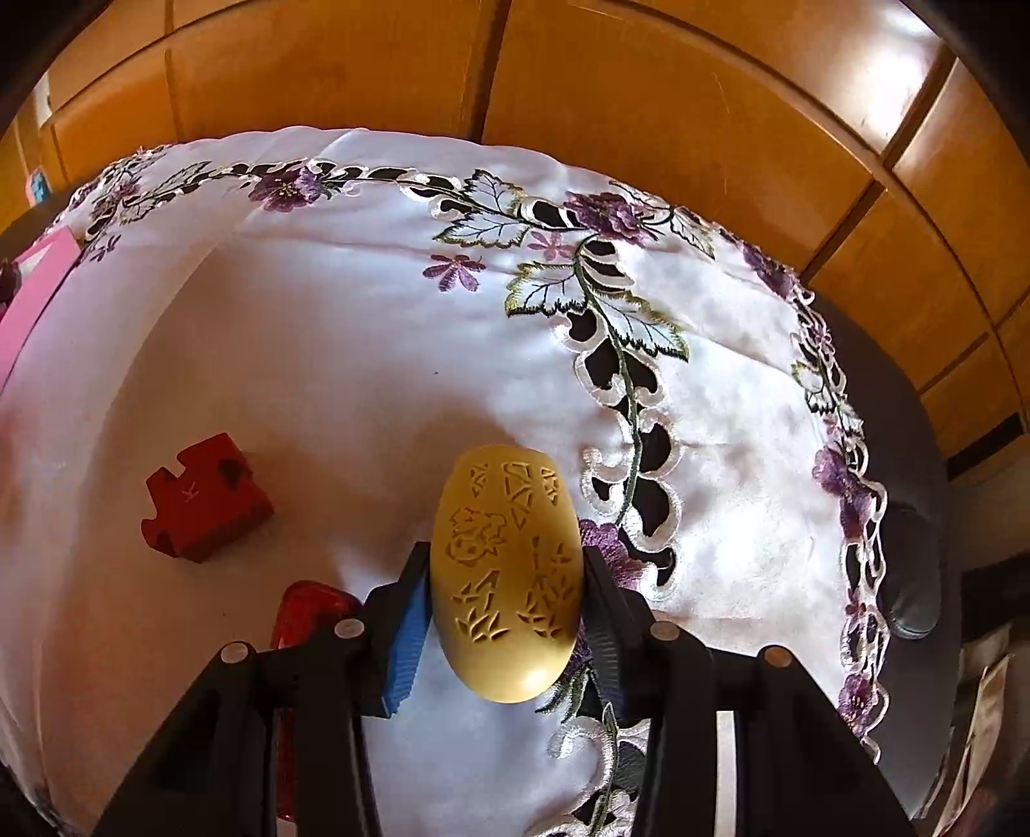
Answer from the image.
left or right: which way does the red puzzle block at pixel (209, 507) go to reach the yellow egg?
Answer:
right
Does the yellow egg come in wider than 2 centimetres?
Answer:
Yes
